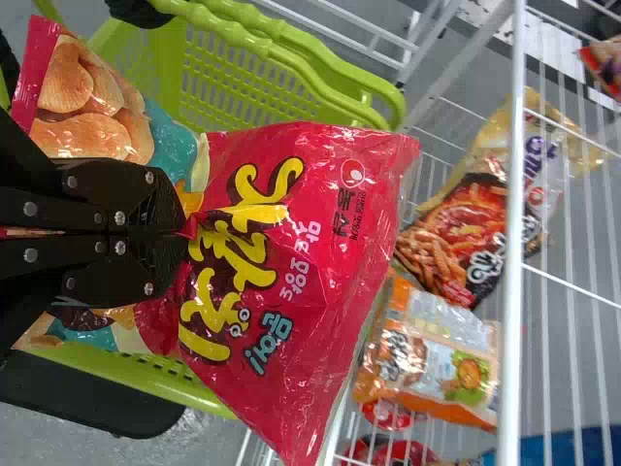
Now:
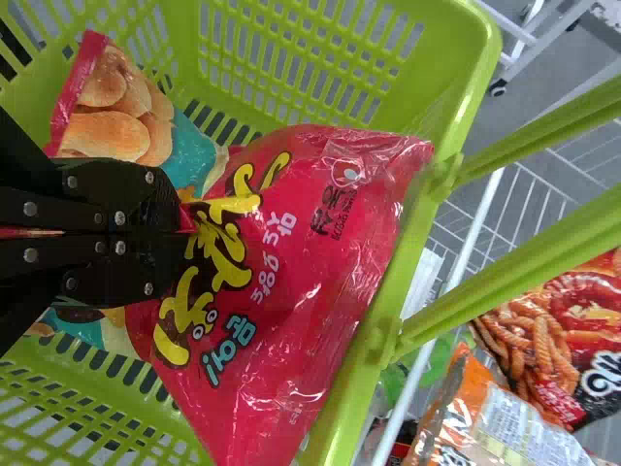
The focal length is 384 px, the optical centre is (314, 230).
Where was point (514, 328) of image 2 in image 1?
[421, 251]
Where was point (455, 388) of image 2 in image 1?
[389, 297]
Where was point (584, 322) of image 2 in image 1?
[461, 237]
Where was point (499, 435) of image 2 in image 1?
[421, 316]
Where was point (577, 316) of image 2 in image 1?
[456, 234]
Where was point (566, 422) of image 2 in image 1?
[465, 306]
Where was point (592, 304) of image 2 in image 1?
[463, 224]
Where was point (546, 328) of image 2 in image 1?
[440, 246]
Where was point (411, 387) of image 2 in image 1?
hidden
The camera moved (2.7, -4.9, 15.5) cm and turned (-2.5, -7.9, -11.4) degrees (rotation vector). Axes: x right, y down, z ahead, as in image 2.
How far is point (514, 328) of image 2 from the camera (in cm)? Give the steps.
In image 1: (421, 251)
Lens distortion: small
Corrected for the turn = (421, 251) rotated by (2.5, 7.9, 11.4) degrees = (475, 262)
Disparity in y = 262 - 328 = -66 px
Pixels from centre = 262 - 230 = 32 px
Depth = (focal length · move down - pixels from centre · move ahead) / disparity = (384 · (-4.9) - 32 · 15.5) / (-66) = (-1881.6 - 496) / (-66) = -2377.6 / (-66) = 36.0 cm
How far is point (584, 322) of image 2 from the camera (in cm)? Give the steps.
In image 1: (461, 237)
Lens distortion: small
Corrected for the turn = (461, 237) rotated by (2.5, 7.9, 11.4) degrees = (522, 256)
Disparity in y = 256 - 322 = -66 px
Pixels from centre = 256 - 230 = 26 px
Depth = (focal length · move down - pixels from centre · move ahead) / disparity = (384 · (-4.9) - 26 · 15.5) / (-66) = (-1881.6 - 403) / (-66) = -2284.6 / (-66) = 34.6 cm
